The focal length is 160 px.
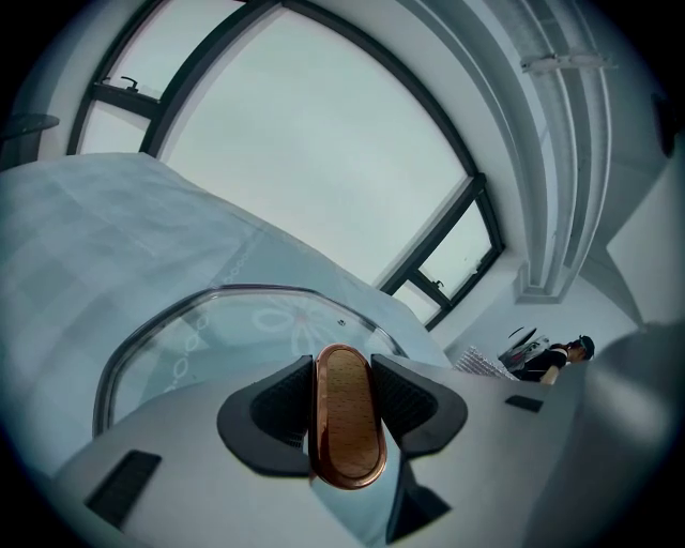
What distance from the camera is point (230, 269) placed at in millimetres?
228

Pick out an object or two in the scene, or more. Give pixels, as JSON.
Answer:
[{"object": "glass", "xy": [241, 334]}]

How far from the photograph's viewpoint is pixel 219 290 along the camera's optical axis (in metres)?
0.18

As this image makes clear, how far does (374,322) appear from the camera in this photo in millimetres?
413

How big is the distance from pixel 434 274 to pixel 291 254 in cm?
119.8

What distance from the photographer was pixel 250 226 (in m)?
0.40

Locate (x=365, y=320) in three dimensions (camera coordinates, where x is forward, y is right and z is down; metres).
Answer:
(0.365, 0.055, 0.102)

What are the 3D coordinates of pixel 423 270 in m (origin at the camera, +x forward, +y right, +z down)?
(1.164, 0.629, -0.050)

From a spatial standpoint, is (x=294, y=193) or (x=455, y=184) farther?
(x=455, y=184)

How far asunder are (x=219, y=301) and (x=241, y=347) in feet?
0.22

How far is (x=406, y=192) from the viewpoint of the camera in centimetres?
86.2

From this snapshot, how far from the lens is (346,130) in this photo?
633mm

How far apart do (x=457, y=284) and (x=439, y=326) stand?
1.576ft

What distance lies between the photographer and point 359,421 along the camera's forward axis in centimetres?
7.0

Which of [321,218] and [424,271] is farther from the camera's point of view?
[424,271]

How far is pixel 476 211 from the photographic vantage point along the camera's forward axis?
0.99 metres

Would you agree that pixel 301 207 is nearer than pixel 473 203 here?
Yes

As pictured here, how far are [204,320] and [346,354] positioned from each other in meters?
0.15
